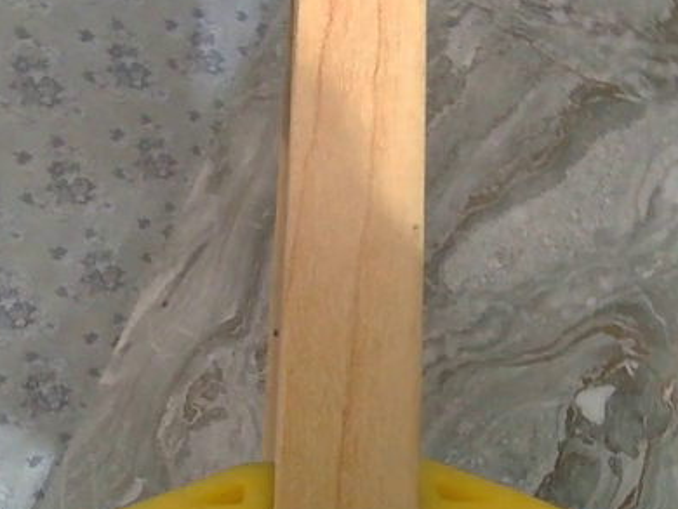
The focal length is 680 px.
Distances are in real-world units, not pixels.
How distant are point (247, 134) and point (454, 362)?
1.019 ft

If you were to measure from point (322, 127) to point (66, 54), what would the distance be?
550 mm

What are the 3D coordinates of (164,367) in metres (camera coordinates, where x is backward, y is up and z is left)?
(-0.570, -0.094, 0.146)

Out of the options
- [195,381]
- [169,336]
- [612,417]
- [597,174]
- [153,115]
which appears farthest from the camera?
[153,115]

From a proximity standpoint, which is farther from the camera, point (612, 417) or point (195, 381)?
point (195, 381)

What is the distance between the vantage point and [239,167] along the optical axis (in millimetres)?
616

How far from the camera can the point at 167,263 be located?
620 mm

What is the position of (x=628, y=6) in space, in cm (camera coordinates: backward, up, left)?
(-45.2, 16.6, -19.3)

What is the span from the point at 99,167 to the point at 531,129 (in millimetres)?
364

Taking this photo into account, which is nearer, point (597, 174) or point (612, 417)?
point (612, 417)

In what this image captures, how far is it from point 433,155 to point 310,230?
0.434 m

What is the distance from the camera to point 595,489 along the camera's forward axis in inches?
13.92

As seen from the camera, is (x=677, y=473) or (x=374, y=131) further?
(x=677, y=473)

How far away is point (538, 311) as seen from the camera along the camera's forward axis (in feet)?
1.336

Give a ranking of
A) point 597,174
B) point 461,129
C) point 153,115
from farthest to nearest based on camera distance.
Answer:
point 153,115
point 461,129
point 597,174

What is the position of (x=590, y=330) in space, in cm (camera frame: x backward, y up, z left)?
(-38.6, -4.3, -14.1)

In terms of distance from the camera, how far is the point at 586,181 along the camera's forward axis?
1.383ft

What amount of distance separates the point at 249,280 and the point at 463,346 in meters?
0.200

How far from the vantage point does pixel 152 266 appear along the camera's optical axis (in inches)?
24.91

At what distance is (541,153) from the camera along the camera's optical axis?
447 millimetres

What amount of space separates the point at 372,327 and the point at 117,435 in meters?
0.551

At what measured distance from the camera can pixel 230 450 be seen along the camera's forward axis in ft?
1.631

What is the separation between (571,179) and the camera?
42.8 centimetres
